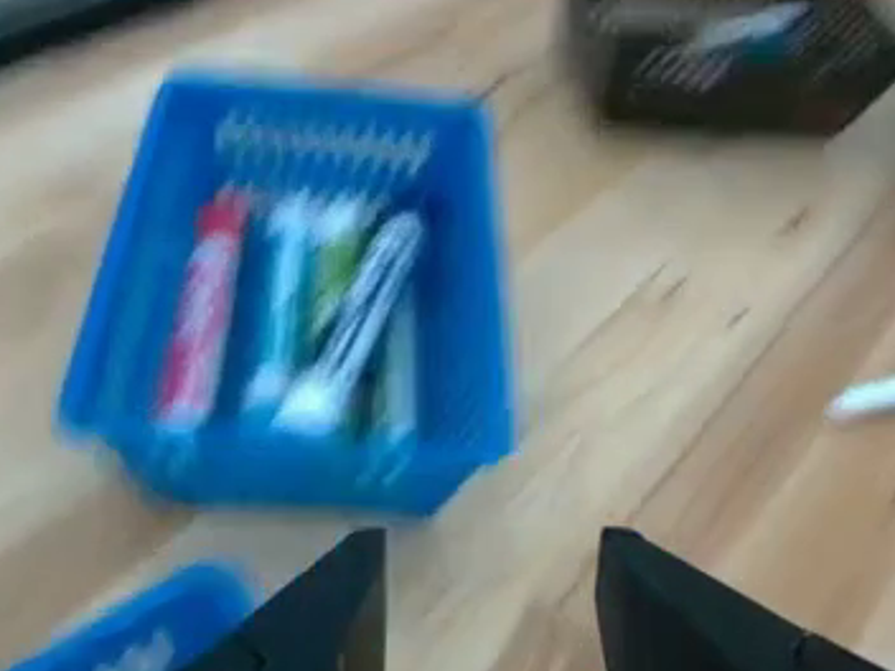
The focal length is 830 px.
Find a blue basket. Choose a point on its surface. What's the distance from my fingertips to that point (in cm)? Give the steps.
Where the fingertips would meet: at (499, 571), depth: about 11.0 cm
Blue basket: at (255, 135), depth: about 29.7 cm
Ahead = object depth - fingertip depth = 29.7 - 11.0 = 18.7 cm
Right of the fingertips: about -7.0 cm
Down from the fingertips: about -12.4 cm
Distance = sqrt(ahead^2 + right^2 + down^2) = sqrt(18.7^2 + (-7.0)^2 + (-12.4)^2) = 23.5 cm
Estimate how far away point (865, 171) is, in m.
0.401
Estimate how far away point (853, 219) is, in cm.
37.7
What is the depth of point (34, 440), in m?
0.257
